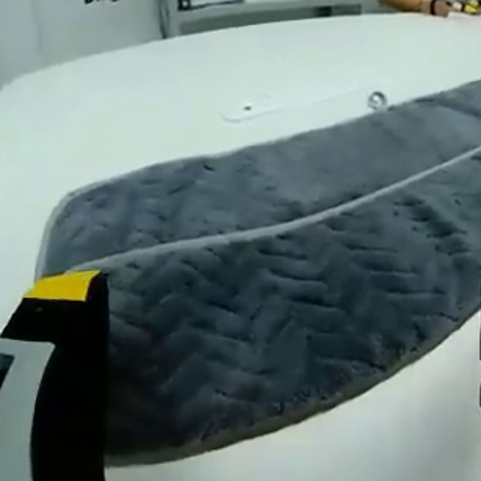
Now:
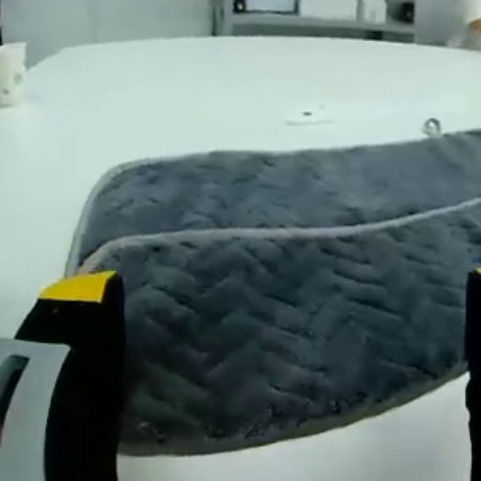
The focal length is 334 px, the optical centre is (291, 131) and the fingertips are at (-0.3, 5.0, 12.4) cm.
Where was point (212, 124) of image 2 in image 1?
[156, 135]
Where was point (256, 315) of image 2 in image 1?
[198, 325]
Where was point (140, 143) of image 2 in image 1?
[88, 165]
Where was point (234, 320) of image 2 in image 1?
[179, 333]
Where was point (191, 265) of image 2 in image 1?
[135, 287]
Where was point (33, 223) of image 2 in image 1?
[1, 263]
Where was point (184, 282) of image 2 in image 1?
[130, 304]
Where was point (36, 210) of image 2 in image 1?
[2, 251]
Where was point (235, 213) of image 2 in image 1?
[178, 225]
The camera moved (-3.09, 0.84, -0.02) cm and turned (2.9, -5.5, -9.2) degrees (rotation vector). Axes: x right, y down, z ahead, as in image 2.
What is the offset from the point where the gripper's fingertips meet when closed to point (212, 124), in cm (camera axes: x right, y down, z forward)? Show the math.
Same point in image 1: (156, 135)
Lens distortion: too large to triangulate
Depth by eye ≈ 34.7 cm
Right of the camera ≈ -8.4 cm
Down from the camera ≈ -0.7 cm
Offset = (right, down, depth) − fingertips = (-8.4, -0.7, 34.7) − (-0.3, 5.0, 12.4) = (-8.1, -5.7, 22.3) cm
Between the fingers? no
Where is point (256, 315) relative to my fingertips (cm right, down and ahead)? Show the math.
Same point in image 1: (198, 325)
Lens distortion: too large to triangulate
Depth by eye ≈ 13.7 cm
Right of the camera ≈ -1.7 cm
Down from the camera ≈ 8.5 cm
Offset = (right, down, depth) − fingertips = (-1.7, 8.5, 13.7) − (-0.3, 5.0, 12.4) = (-1.4, 3.5, 1.3) cm
Between the fingers? no
